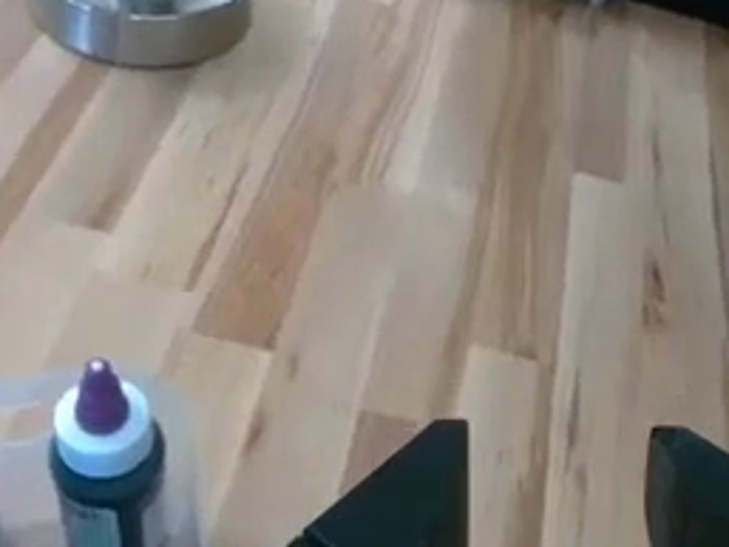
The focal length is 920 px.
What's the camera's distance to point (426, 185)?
roughly 524 millimeters
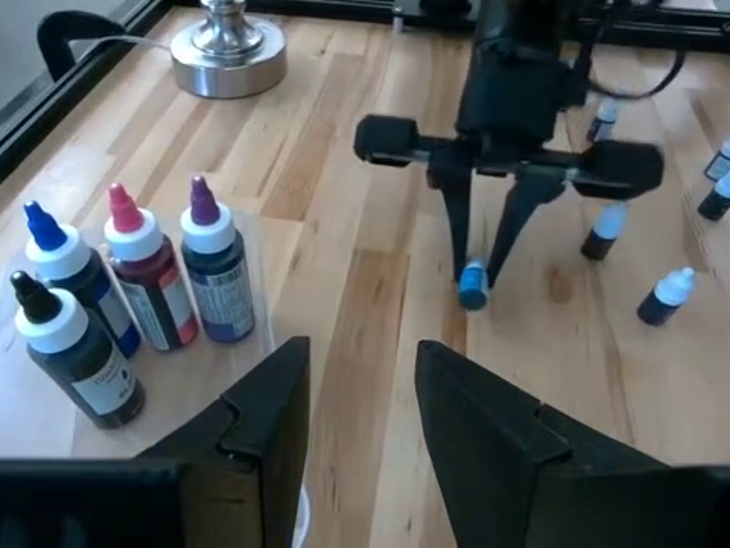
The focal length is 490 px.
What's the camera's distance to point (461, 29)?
roughly 651 millimeters
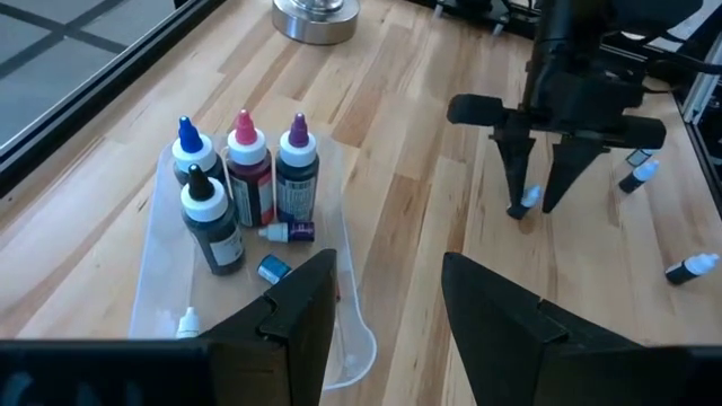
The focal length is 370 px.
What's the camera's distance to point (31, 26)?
roughly 1691 millimeters
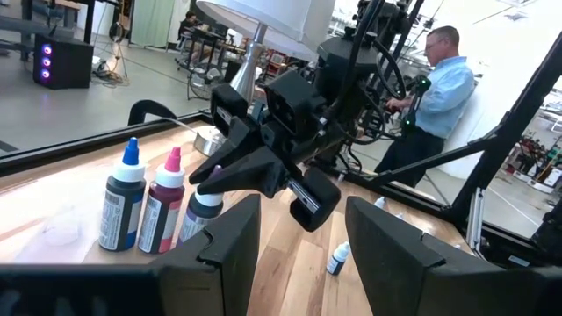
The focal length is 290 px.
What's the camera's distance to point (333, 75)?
roughly 299 millimeters
